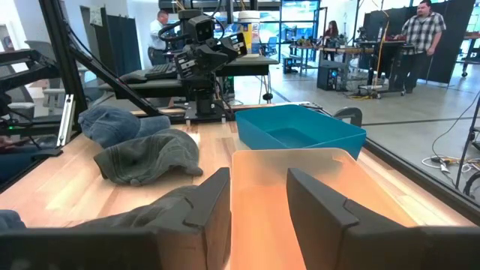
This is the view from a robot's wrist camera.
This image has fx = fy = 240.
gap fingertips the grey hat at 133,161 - 41.4 cm
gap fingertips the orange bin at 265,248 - 22.2 cm
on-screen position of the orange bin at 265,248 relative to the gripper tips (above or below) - below
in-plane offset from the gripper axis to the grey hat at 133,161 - 21.3 cm to the left and 15.2 cm down
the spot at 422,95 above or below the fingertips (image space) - above
